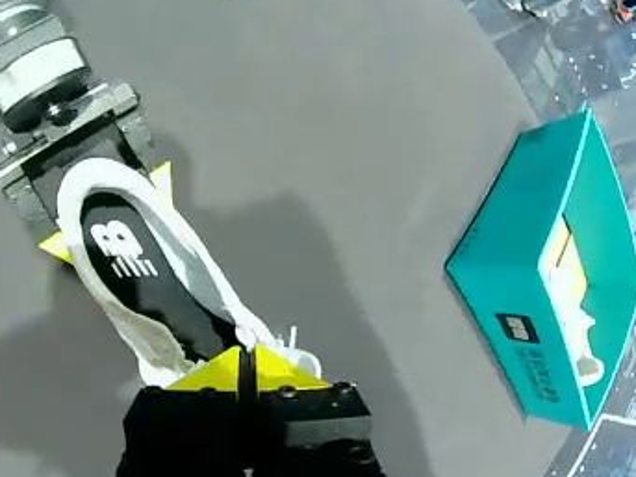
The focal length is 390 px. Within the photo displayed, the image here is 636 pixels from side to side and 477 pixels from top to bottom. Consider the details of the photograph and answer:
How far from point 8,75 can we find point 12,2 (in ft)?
0.256

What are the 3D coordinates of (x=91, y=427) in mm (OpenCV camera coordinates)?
(-196, 180, 287)

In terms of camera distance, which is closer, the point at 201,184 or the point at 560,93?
the point at 201,184

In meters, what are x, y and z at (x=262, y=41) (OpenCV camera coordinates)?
(-0.053, -0.207, 0.376)

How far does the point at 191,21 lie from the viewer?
34.1cm

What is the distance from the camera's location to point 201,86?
34.4cm

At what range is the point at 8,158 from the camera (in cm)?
21.6

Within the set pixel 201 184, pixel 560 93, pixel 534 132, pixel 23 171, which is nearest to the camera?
pixel 23 171

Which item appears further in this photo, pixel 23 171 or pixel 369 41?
pixel 369 41

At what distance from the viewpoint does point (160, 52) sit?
0.326 meters

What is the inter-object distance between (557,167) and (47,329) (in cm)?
58.6

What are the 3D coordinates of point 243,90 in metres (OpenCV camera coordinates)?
(-0.071, -0.147, 0.364)

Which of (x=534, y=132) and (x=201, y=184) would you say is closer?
(x=201, y=184)

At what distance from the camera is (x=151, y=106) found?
32.2 cm

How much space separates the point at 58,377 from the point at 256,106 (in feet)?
1.051

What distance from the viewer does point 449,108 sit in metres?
0.496

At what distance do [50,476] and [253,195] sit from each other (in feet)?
1.139

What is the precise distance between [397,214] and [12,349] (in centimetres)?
41.8

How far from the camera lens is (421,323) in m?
0.457

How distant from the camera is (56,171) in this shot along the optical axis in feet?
0.923

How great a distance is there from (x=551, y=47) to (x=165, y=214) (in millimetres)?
3067

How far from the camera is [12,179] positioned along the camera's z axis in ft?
0.711

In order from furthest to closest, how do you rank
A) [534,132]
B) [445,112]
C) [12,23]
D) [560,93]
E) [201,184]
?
[560,93] → [534,132] → [445,112] → [201,184] → [12,23]
